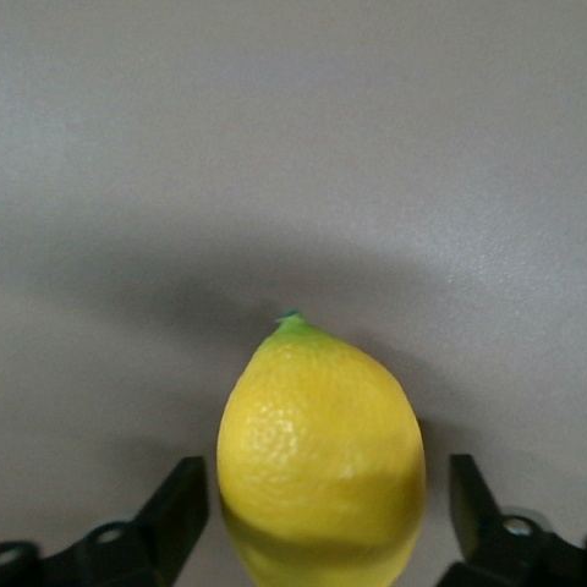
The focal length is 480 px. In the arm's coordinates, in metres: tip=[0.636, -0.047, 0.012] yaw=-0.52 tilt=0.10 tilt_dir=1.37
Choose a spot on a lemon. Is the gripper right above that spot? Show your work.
Lemon: pixel (321, 459)
Going straight down, the gripper lands at: (328, 467)
Offset right in the image ≈ 0.003 m
Offset up in the image ≈ 0.019 m
Image right, in the arm's axes = (cos(yaw), sin(yaw)) = (cos(-0.52), sin(-0.52)) = (0.868, -0.497)
Image up, in the arm's axes = (-sin(yaw), cos(yaw)) = (0.497, 0.868)
Move = offset right * image right + offset up * image up = 0.003 * (0.868, -0.497) + 0.019 * (0.497, 0.868) = (0.012, 0.015) m
Target = tip + move = (0.636, -0.047) + (0.012, 0.015) = (0.648, -0.032) m
Distance to move = sqrt(0.012^2 + 0.015^2) = 0.019 m
Lined up (within 0.02 m)? 0.019 < 0.02, so yes
